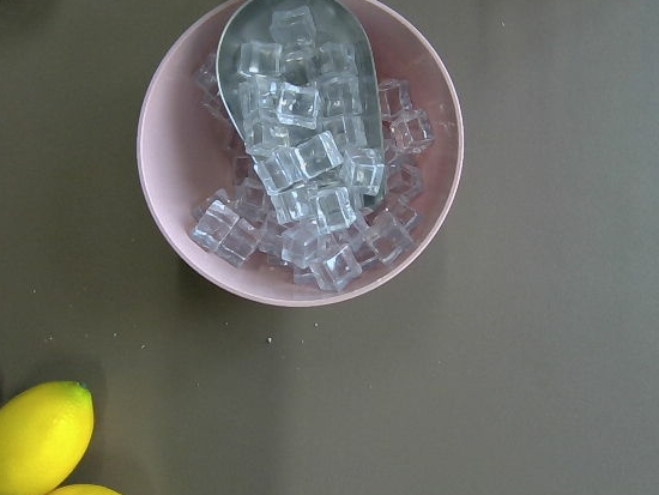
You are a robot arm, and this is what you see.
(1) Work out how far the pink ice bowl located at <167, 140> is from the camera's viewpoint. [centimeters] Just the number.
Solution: 36.2
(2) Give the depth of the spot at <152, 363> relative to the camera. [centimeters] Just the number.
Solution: 42.9
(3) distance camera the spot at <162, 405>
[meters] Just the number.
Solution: 0.426
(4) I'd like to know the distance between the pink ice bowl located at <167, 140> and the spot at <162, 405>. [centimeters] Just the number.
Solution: 20.2
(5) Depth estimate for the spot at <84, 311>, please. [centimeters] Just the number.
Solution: 43.4
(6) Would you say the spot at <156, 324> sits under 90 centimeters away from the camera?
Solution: Yes
